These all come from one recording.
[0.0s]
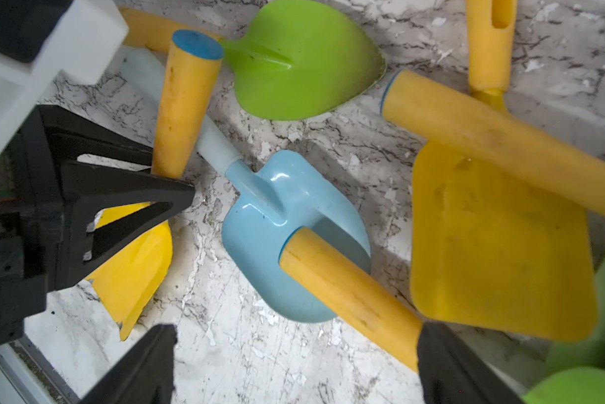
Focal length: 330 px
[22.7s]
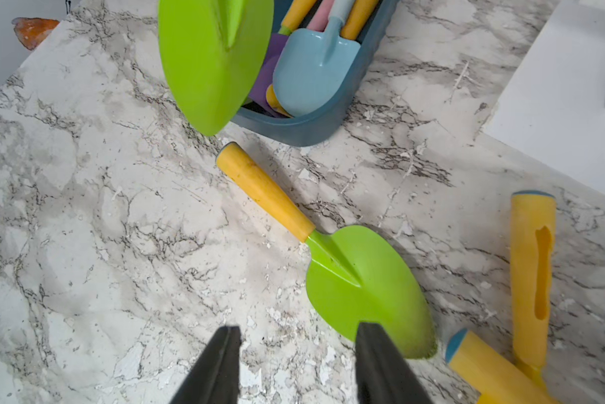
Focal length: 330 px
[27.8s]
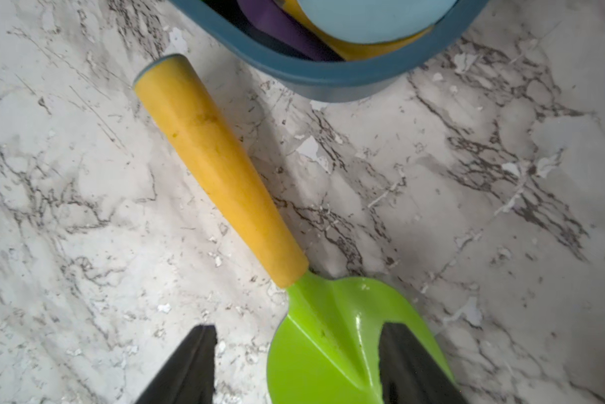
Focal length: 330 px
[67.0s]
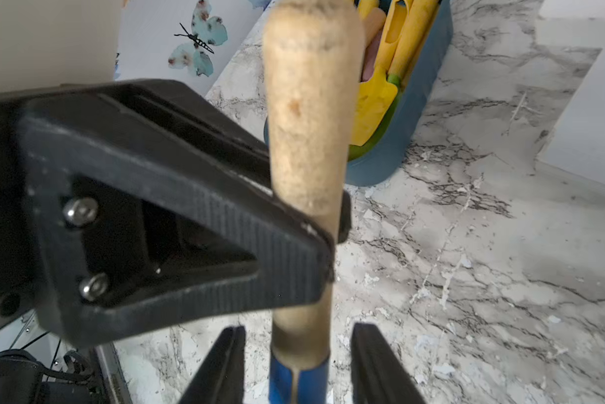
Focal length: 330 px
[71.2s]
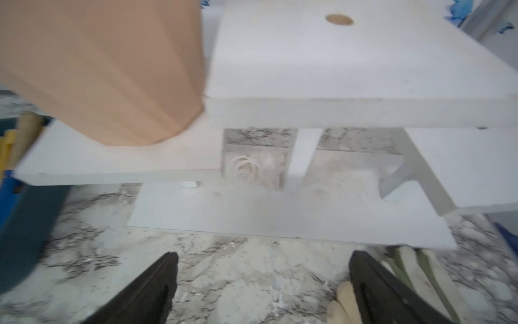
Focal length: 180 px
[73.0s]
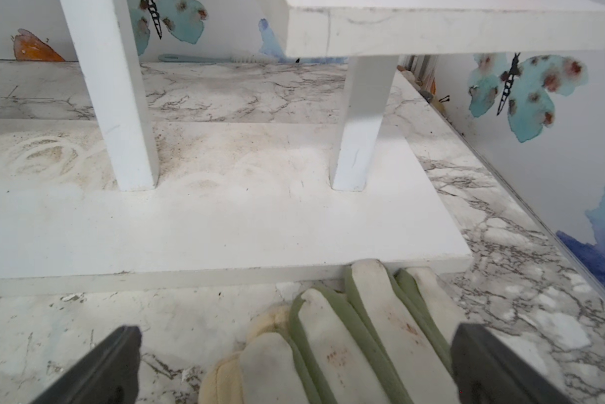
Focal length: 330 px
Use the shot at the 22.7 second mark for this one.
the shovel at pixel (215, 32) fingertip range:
15.1 centimetres
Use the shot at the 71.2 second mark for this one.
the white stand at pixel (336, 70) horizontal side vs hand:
Right
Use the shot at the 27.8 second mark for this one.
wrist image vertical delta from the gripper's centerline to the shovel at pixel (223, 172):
2.3 centimetres up
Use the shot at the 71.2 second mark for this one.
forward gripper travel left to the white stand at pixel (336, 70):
2.8 centimetres
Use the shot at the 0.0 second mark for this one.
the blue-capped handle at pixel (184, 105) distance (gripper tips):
11.3 centimetres
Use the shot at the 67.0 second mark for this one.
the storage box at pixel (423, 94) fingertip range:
30.7 centimetres
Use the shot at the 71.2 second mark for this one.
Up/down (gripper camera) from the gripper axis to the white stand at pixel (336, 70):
Up
